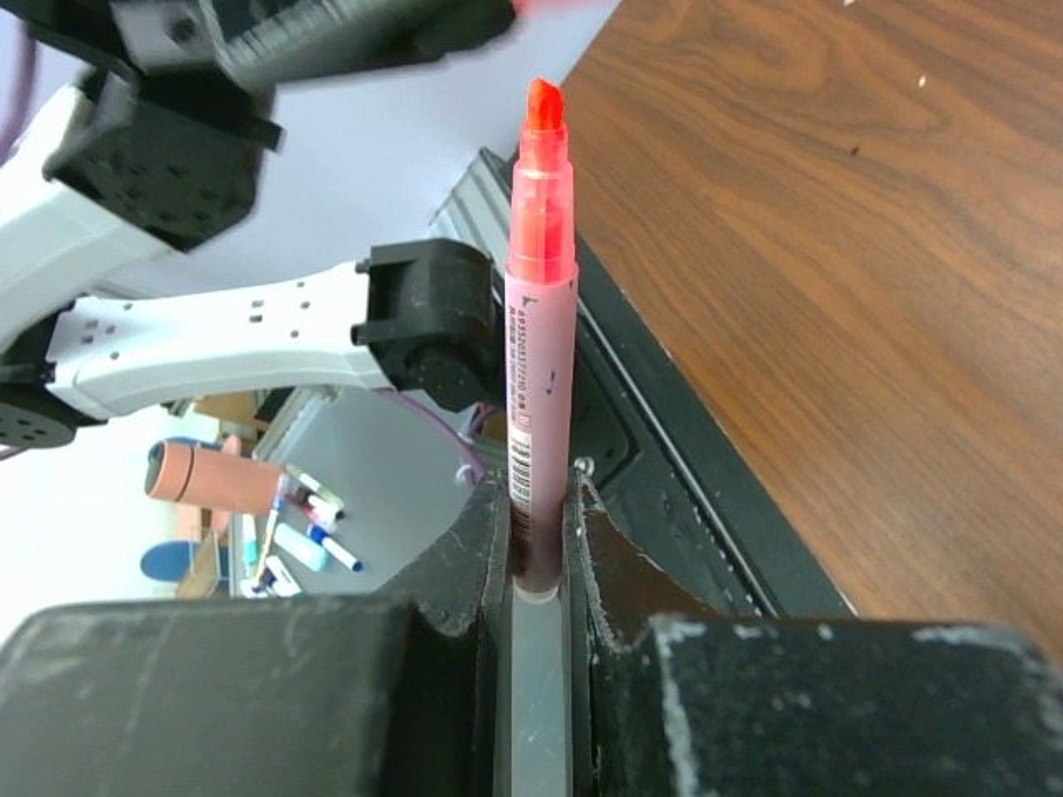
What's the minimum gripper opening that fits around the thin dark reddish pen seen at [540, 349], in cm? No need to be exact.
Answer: The thin dark reddish pen seen at [540, 349]: about 1 centimeter.
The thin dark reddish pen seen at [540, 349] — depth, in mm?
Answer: Maybe 103 millimeters.
